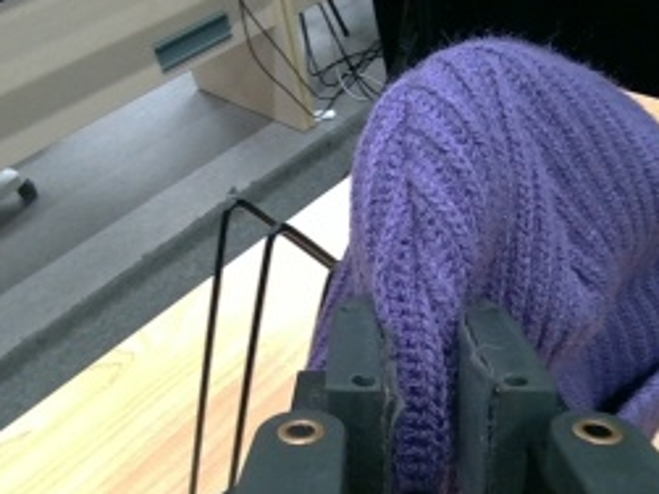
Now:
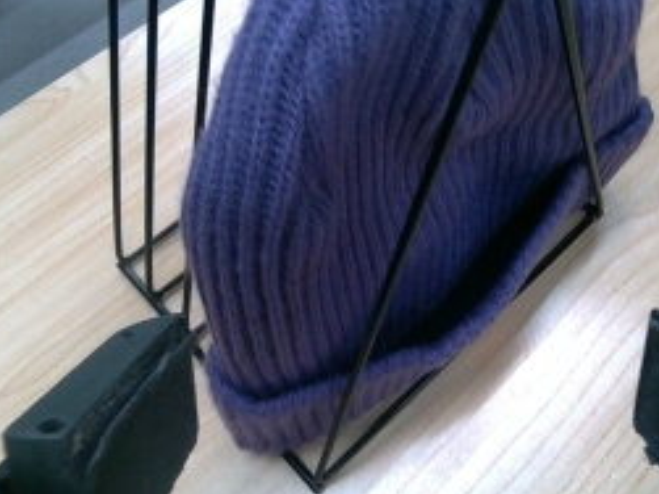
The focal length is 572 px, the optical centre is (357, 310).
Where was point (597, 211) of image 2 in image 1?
hidden
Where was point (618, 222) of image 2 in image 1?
out of view
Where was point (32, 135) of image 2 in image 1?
[100, 401]
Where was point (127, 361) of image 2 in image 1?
on the gripper
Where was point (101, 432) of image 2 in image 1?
on the gripper
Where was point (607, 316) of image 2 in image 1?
out of view
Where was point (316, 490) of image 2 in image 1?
out of view
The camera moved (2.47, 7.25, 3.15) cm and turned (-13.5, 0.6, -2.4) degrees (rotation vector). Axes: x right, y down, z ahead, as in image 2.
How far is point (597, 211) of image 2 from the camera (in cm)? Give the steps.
In image 1: hidden, so can't triangulate
Estimated depth ≈ 28.1 cm
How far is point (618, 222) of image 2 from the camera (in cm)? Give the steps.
In image 1: out of view, so can't triangulate
Estimated depth ≈ 28.1 cm
